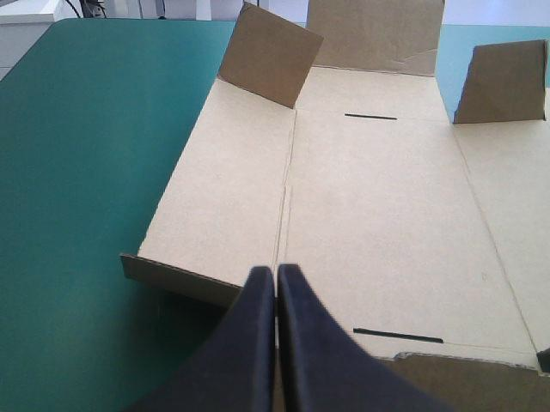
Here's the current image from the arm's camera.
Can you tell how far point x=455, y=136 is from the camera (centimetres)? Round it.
48 centimetres.
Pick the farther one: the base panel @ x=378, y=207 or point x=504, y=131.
Point x=504, y=131.
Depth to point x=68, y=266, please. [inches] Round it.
13 inches.
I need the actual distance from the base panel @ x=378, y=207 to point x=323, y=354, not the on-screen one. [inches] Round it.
13 inches.
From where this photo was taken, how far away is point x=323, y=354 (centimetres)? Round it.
7 centimetres.
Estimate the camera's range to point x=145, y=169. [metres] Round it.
0.42 metres.
